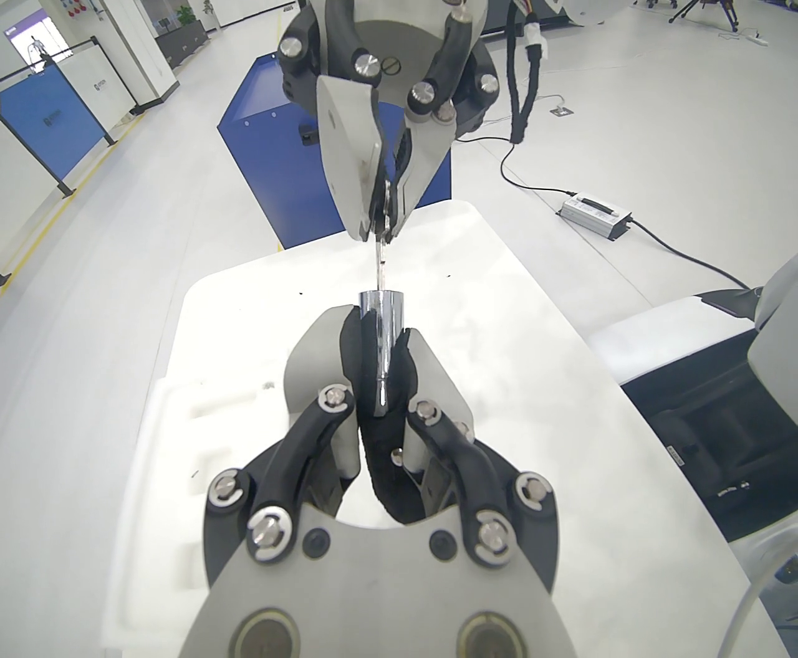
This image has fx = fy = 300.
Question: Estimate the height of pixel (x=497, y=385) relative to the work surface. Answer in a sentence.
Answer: It's 0.0 inches up.

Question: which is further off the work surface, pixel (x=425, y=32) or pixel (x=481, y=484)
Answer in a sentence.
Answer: Pixel (x=425, y=32) is higher.

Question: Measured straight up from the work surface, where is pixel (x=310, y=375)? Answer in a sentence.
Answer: It's 10.7 inches up.

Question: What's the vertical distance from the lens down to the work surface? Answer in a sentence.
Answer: It's 13.8 inches up.

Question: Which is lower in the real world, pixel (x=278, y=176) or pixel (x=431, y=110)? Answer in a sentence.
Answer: Pixel (x=278, y=176) is lower.

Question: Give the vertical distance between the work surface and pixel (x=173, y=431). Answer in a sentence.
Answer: It's 1.2 inches up.

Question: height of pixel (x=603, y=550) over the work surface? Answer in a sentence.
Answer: Its height is 0.0 inches.

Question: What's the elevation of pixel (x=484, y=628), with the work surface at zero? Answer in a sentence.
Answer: Its height is 11.2 inches.

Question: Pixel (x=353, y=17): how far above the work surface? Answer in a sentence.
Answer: Its height is 13.3 inches.

